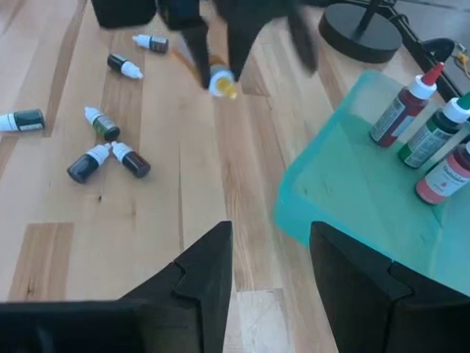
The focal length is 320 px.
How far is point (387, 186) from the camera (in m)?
0.392
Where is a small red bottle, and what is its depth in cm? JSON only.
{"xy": [409, 103], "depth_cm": 37.5}
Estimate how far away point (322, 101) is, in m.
0.465
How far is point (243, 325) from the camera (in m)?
0.264
